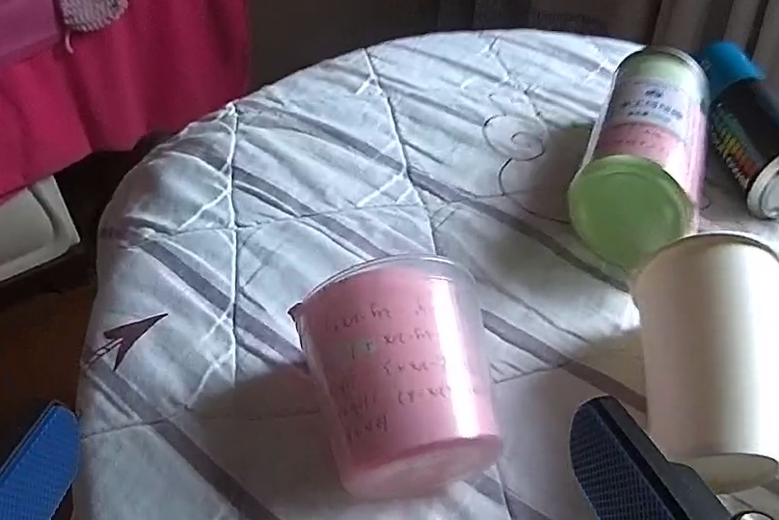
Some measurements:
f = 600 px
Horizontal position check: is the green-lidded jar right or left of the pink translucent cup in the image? right
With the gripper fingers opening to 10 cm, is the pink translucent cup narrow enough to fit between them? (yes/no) yes
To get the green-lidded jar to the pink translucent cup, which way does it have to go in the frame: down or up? down
